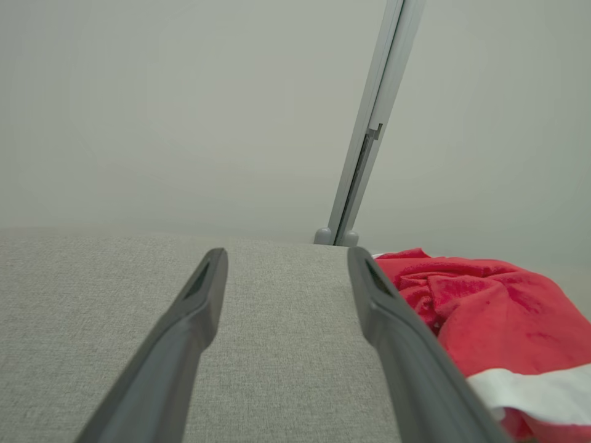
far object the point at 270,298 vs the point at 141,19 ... The point at 141,19
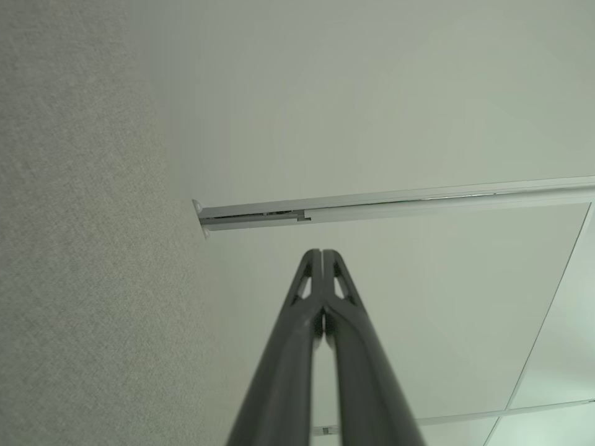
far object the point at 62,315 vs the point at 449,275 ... The point at 449,275
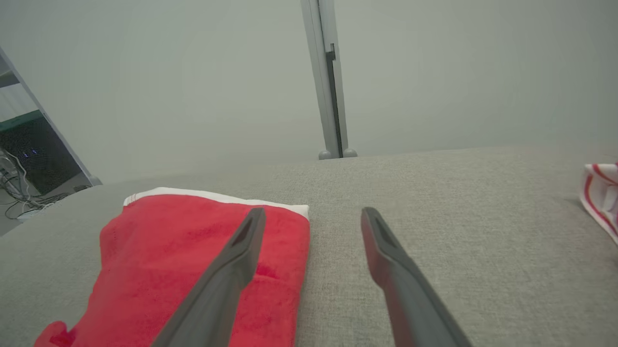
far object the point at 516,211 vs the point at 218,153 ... The point at 218,153
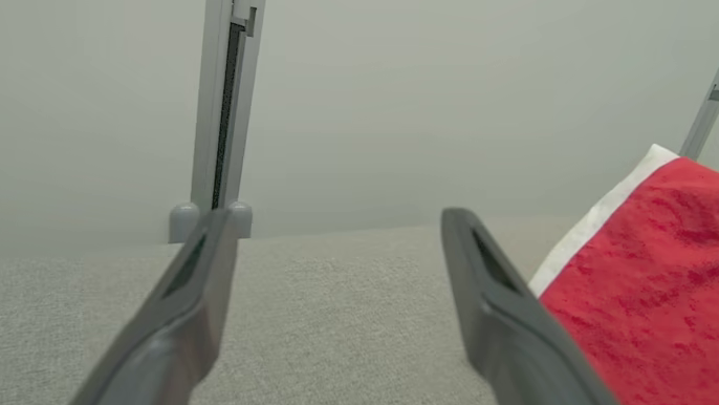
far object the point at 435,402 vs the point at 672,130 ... The point at 672,130
